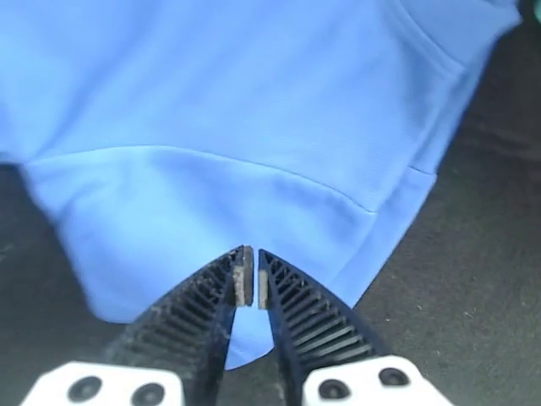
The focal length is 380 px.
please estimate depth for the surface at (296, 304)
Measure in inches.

I'd estimate 4.1 in.

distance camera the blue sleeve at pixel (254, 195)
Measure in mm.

The depth is 179 mm.

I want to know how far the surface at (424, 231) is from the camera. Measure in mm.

Looks like 188 mm.

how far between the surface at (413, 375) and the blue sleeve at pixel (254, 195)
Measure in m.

They're about 0.114 m apart.

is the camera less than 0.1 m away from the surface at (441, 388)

No.

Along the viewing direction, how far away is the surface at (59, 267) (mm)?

195 mm.

